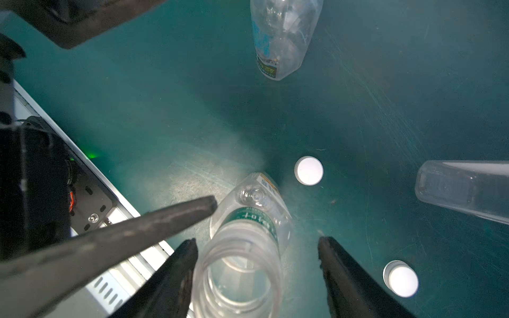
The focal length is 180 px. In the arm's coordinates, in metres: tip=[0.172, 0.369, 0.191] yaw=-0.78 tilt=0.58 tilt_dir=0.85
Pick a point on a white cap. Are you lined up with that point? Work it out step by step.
White cap: at (308, 166)
Going straight down, the gripper lands at: (260, 199)
Error right in the image ≈ 0.071 m
Error up in the image ≈ 0.048 m
Image right, in the arm's axes = (cos(yaw), sin(yaw)) = (cos(-0.78), sin(-0.78)) = (0.711, -0.703)
Image up, in the arm's axes = (-sin(yaw), cos(yaw)) = (0.703, 0.711)
Move = error right * image right + error up * image up = 0.071 * (0.711, -0.703) + 0.048 * (0.703, 0.711) = (0.084, -0.016) m
Target = tip + move = (0.172, 0.369) + (0.084, -0.016) = (0.256, 0.353) m
Length of the move = sqrt(0.084^2 + (-0.016)^2) = 0.086 m
Lined up (within 0.02 m)? 0.086 >= 0.02, so no
